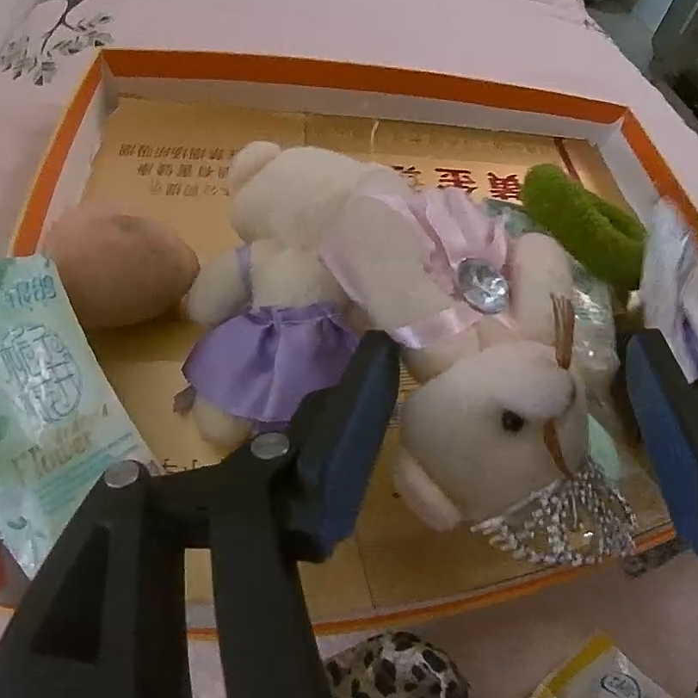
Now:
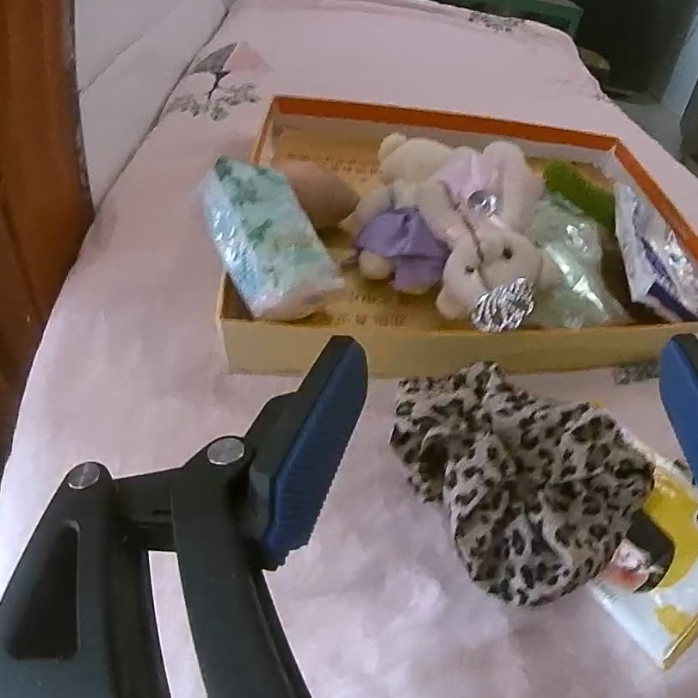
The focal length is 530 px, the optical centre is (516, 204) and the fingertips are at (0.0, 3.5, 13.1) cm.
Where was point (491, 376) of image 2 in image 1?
out of view
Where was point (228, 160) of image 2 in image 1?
out of view
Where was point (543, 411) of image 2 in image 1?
out of view
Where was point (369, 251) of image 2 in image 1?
[206, 400]
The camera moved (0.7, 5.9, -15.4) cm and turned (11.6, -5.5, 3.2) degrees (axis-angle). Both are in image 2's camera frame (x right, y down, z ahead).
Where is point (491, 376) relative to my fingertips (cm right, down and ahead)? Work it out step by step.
Same point in image 1: out of view, so can't triangulate
Depth by eye ≈ 20.7 cm
Right of the camera ≈ -1.0 cm
Down from the camera ≈ 7.0 cm
Offset = (right, down, depth) - fingertips = (-1.0, 7.0, 20.7) - (0.0, 3.5, 13.1) = (-1.0, 3.5, 7.6) cm
Would the fingertips close on that exact spot? no
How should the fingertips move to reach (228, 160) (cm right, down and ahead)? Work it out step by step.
Same point in image 1: out of view, so can't triangulate
Depth by eye ≈ 22.1 cm
Right of the camera ≈ -13.5 cm
Down from the camera ≈ -2.0 cm
Offset = (right, down, depth) - fingertips = (-13.5, -2.0, 22.1) - (0.0, 3.5, 13.1) = (-13.5, -5.5, 9.0) cm
Would the fingertips close on that exact spot? no
